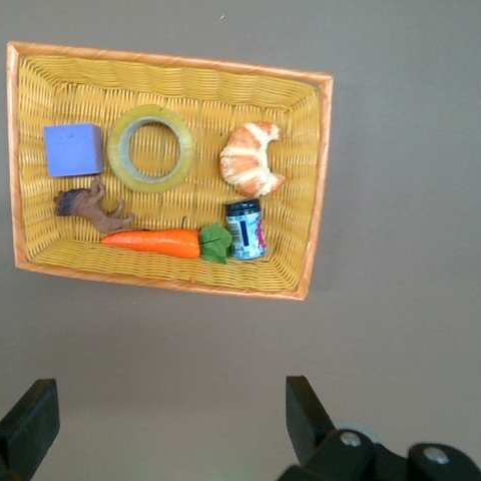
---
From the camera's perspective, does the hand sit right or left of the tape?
right

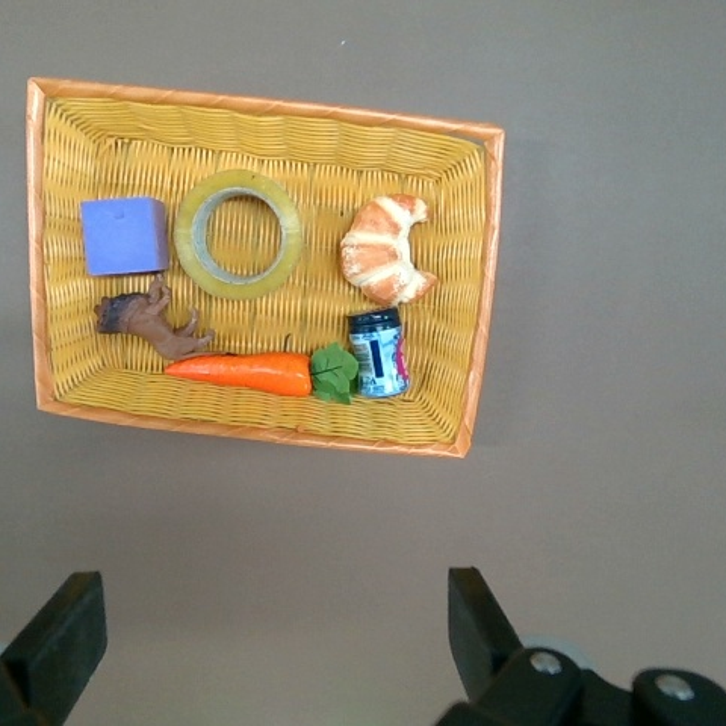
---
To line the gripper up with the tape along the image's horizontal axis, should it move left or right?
left

